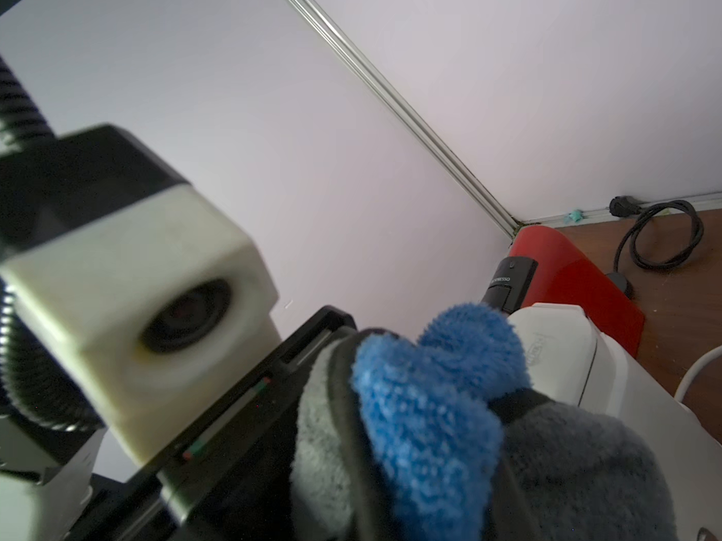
The spot at x=117, y=4 is how far from the camera, in cm?
Answer: 65.7 cm
Need depth of the spot at x=450, y=227 from the camera. Use cm.
Answer: 82.8 cm
The spot at x=308, y=51 is how far from the camera, in cm?
Answer: 73.3 cm
The spot at x=417, y=128 or the spot at x=714, y=254, farther from camera?
Answer: the spot at x=417, y=128
the depth at the spot at x=258, y=33, in cm?
Answer: 71.0 cm
please estimate depth for the spot at x=48, y=42
Use cm.
Answer: 64.3 cm
Can you estimate how far the spot at x=308, y=51 is from the spot at x=450, y=227, in cm?
Answer: 47.3 cm
